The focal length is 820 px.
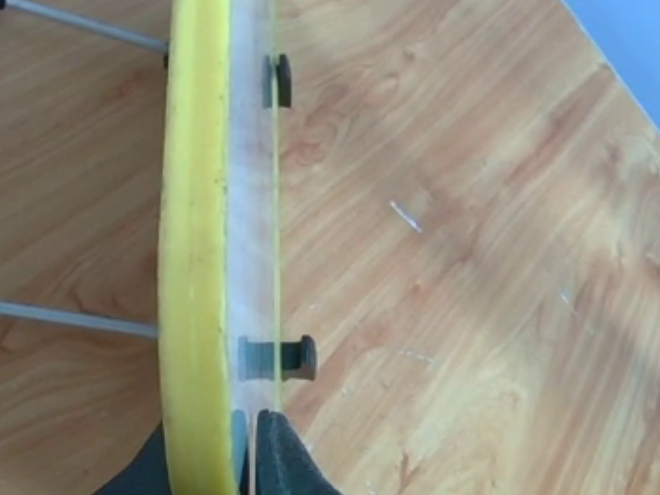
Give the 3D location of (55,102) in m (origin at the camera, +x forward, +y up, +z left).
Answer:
(0.368, 0.066, 0.126)

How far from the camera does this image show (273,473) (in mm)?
103

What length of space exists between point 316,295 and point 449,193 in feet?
0.501

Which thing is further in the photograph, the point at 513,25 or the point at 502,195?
the point at 513,25

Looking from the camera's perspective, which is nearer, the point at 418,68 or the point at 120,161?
the point at 120,161

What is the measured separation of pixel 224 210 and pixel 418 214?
1.395 feet

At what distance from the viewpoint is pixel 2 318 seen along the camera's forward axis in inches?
12.08

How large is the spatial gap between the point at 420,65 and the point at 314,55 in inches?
3.98

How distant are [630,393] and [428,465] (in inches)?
8.50

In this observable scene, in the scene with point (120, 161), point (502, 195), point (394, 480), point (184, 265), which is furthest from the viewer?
point (502, 195)

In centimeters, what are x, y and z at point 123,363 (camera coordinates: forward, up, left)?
(33.3, -4.9, 8.7)

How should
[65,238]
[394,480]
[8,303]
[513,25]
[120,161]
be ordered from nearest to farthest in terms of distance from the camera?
[8,303]
[65,238]
[120,161]
[394,480]
[513,25]

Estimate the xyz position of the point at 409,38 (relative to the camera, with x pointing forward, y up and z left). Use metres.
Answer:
(0.584, 0.142, -0.052)

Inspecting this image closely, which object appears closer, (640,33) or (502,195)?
(502,195)

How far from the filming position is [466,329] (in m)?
0.489

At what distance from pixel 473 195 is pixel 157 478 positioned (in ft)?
1.554

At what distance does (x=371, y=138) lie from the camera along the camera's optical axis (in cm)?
50.9

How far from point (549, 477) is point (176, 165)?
44.3cm

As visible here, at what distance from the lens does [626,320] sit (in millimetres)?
616

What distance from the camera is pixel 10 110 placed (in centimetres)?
35.1

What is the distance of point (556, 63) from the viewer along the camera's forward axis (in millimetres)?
717

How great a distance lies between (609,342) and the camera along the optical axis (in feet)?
1.926

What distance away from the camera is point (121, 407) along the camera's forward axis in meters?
0.324
